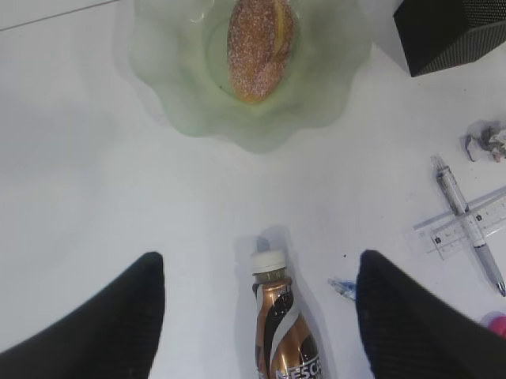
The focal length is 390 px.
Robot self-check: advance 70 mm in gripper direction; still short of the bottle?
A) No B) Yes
B)

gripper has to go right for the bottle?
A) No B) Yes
B)

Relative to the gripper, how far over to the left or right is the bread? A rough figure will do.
4 mm right

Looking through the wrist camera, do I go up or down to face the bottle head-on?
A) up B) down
B)

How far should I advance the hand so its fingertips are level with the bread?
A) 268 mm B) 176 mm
A)

